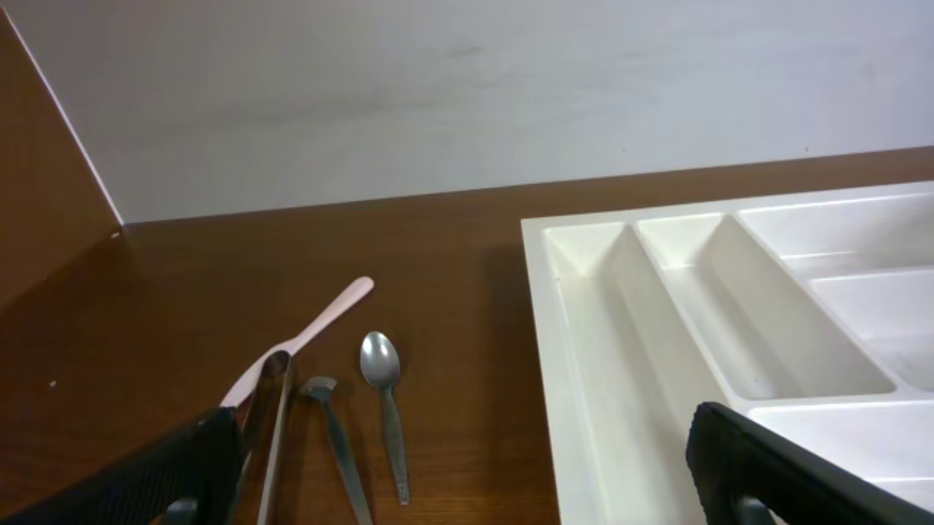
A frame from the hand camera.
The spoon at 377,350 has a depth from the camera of 13.1 inches.
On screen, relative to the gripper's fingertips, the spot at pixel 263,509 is lower.
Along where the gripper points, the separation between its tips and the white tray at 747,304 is 9.4 inches.
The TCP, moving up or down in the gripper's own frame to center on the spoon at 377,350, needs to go 5.1 inches down.
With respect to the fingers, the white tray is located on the right.
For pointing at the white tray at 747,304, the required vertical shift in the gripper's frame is down.
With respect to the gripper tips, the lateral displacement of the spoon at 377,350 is 2.5 inches to the left.
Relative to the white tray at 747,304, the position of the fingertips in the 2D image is lower.
